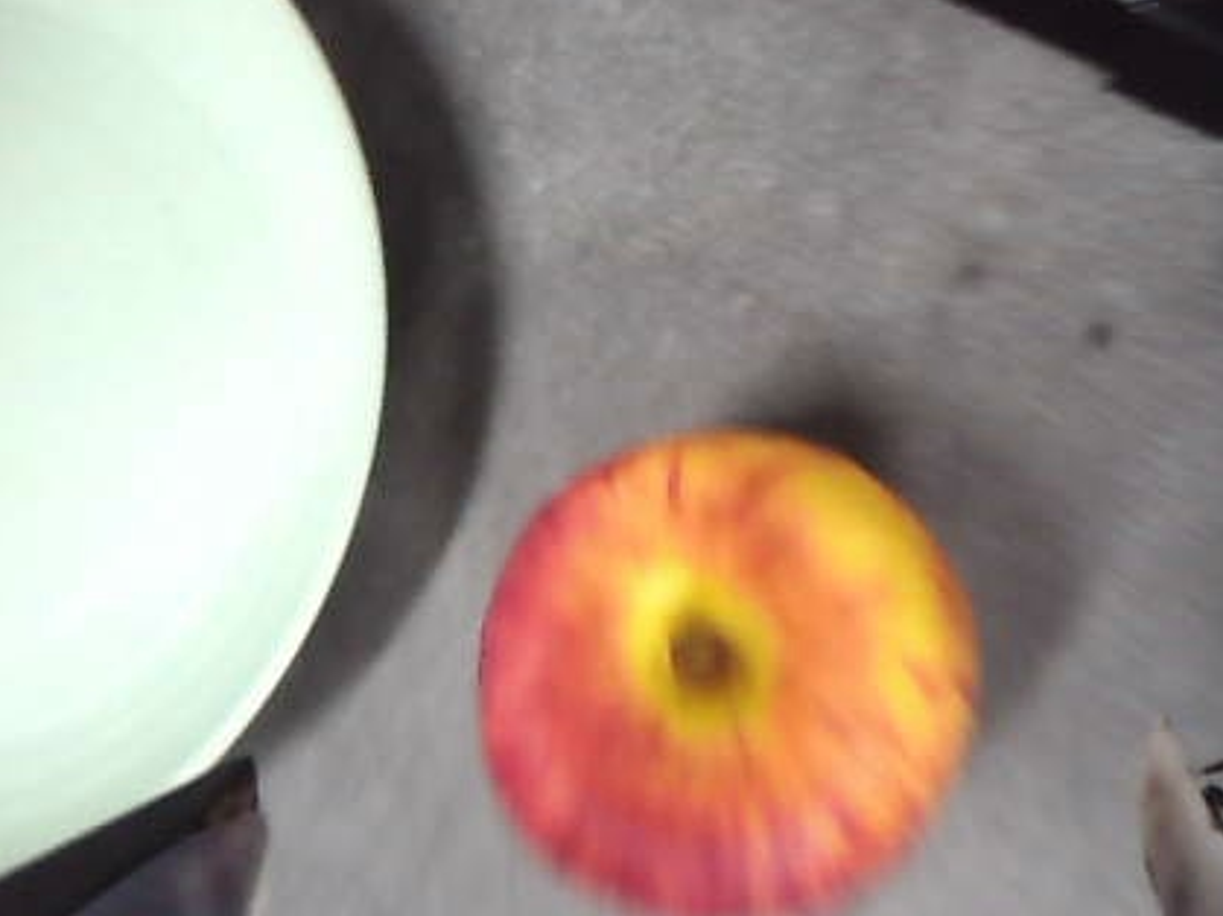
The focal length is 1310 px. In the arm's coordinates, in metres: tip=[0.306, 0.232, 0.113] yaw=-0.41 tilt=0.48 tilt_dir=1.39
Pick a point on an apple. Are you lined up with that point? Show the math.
Apple: pixel (728, 669)
Spot straight below the gripper: (747, 768)
Offset right in the picture ≈ -0.002 m
Offset up in the picture ≈ 0.013 m
Picture right, in the arm's axes = (cos(yaw), sin(yaw)) = (cos(-0.41), sin(-0.41)) = (0.917, -0.399)
Picture up, in the arm's axes = (-sin(yaw), cos(yaw)) = (0.399, 0.917)
Move = offset right · picture right + offset up · picture up = -0.002 · (0.917, -0.399) + 0.013 · (0.399, 0.917) = (0.003, 0.013) m
New position = tip + move = (0.306, 0.232) + (0.003, 0.013) = (0.309, 0.245) m
Distance to move = √(0.003² + 0.013²) = 0.013 m
Lined up (within 0.02 m)? 0.013 < 0.02, so yes
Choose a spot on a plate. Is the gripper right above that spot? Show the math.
Plate: pixel (80, 304)
Spot straight below the gripper: (747, 768)
Offset right in the picture ≈ -0.129 m
Offset up in the picture ≈ 0.079 m
Picture right, in the arm's axes = (cos(yaw), sin(yaw)) = (cos(-0.41), sin(-0.41)) = (0.917, -0.399)
Picture up, in the arm's axes = (-sin(yaw), cos(yaw)) = (0.399, 0.917)
Move = offset right · picture right + offset up · picture up = -0.129 · (0.917, -0.399) + 0.079 · (0.399, 0.917) = (-0.087, 0.124) m
New position = tip + move = (0.306, 0.232) + (-0.087, 0.124) = (0.219, 0.356) m
Distance to move = √((-0.087)² + 0.124²) = 0.151 m
Lined up (within 0.02 m)? 0.151 ≥ 0.02, so no
